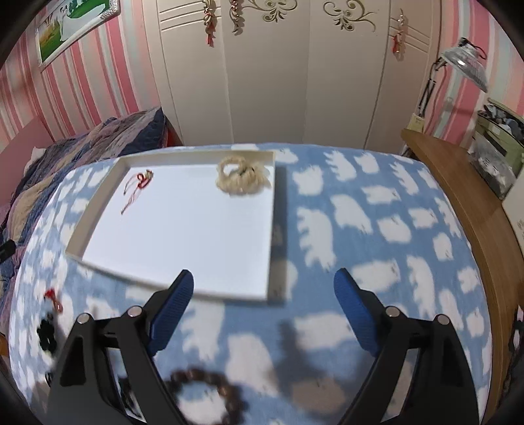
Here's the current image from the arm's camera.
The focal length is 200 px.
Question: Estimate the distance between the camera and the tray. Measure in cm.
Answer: 28.0

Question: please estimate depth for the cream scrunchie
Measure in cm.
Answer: 30.2

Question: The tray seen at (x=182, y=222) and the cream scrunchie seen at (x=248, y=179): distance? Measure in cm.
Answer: 11.7

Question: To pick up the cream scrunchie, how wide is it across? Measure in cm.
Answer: 7.5

